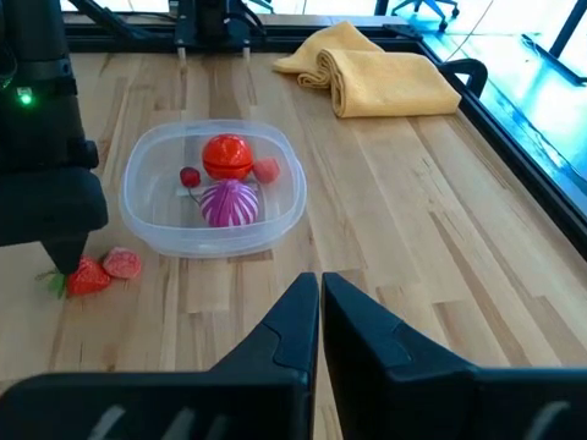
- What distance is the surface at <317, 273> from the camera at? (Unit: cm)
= 37.2
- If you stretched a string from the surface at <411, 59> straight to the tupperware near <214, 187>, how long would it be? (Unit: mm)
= 423
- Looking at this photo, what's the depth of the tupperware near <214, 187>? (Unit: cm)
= 39.7
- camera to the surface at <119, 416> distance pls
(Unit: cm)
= 3.6
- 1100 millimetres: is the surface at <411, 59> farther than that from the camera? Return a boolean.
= False
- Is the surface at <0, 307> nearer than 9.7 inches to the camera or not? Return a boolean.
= False
